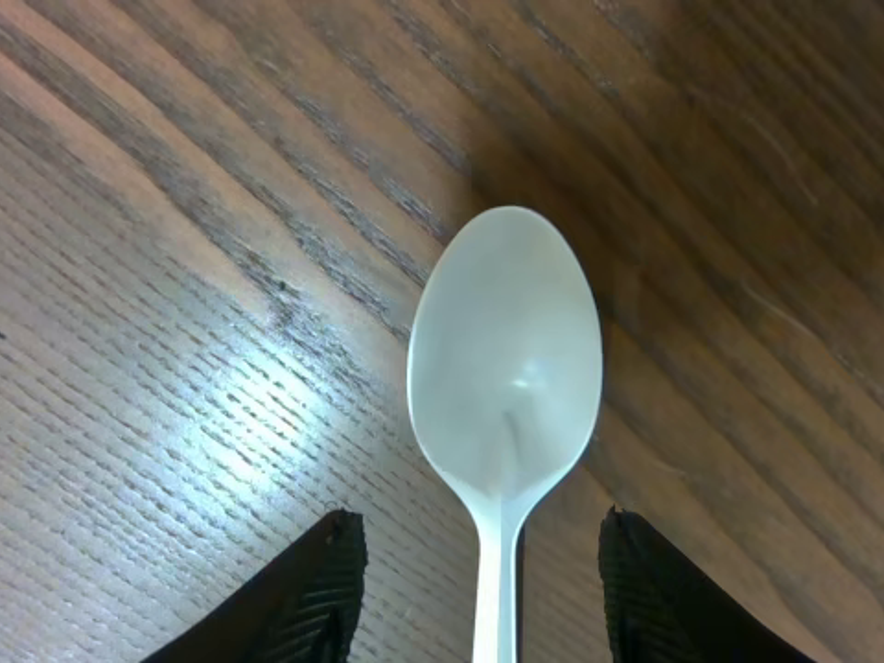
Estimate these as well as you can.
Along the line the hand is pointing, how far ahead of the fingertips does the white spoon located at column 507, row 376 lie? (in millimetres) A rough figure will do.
31 millimetres forward.
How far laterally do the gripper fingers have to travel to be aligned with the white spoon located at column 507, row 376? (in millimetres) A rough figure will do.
It comes to 7 millimetres to the right.
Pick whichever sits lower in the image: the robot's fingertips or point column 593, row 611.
In the image, point column 593, row 611 appears lower than the robot's fingertips.
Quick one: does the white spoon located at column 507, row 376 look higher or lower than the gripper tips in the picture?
In the picture, the white spoon located at column 507, row 376 appears higher than the gripper tips.
